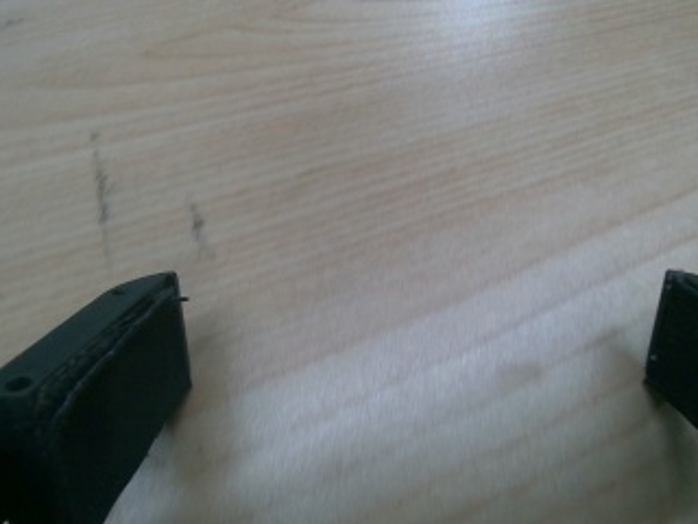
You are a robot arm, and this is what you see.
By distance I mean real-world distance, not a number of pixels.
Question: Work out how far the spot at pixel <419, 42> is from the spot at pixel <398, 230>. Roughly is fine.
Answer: About 6 cm.

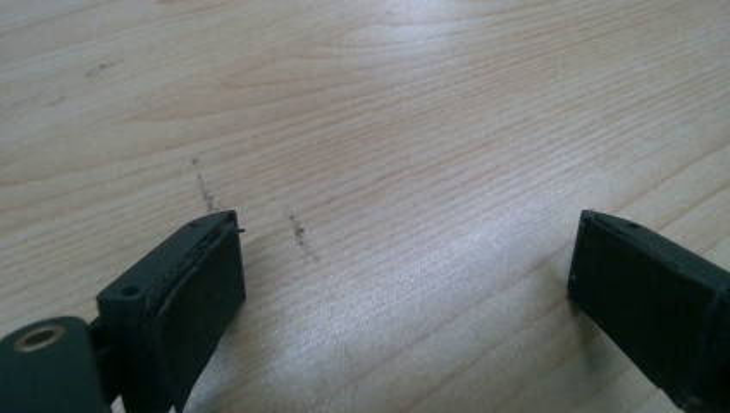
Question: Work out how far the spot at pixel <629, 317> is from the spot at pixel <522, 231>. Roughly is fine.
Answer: About 4 cm.

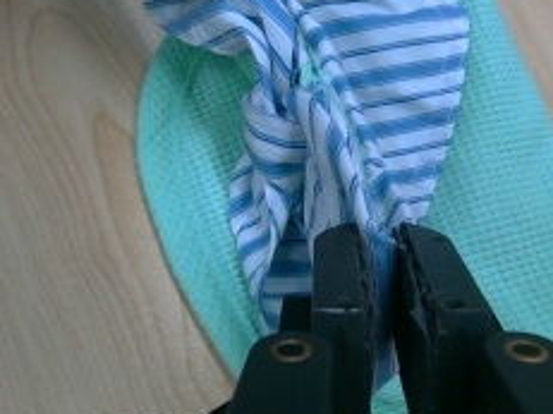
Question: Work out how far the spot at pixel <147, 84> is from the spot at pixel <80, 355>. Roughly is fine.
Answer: About 8 cm.

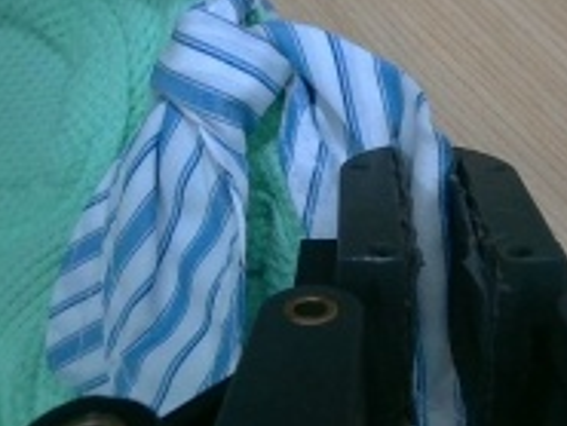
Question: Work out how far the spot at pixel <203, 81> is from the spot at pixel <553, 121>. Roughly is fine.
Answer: About 10 cm.

